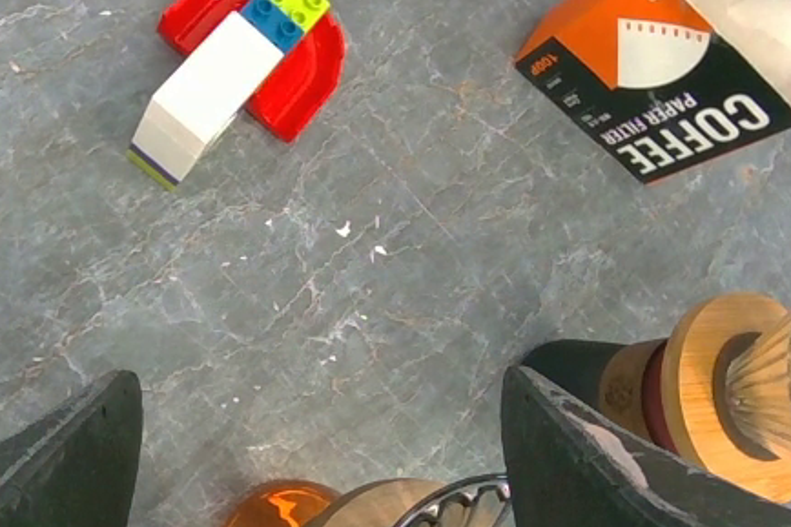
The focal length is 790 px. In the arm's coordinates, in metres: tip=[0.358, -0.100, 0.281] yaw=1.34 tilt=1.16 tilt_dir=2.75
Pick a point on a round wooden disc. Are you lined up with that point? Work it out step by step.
Round wooden disc: pixel (737, 316)
Spot straight below the gripper: (130, 446)
Error right in the image ≈ 0.261 m
Error up in the image ≈ 0.058 m
Image right, in the arm's axes = (cos(yaw), sin(yaw)) = (cos(1.34), sin(1.34)) = (0.229, 0.973)
Image up, in the arm's axes = (-sin(yaw), cos(yaw)) = (-0.973, 0.229)
Move = error right * image right + error up * image up = 0.261 * (0.229, 0.973) + 0.058 * (-0.973, 0.229) = (0.003, 0.267) m
Target = tip + move = (0.358, -0.100) + (0.003, 0.267) = (0.361, 0.167) m
Length of the move = sqrt(0.003^2 + 0.267^2) = 0.267 m
Lined up (within 0.02 m)? 0.267 >= 0.02, so no
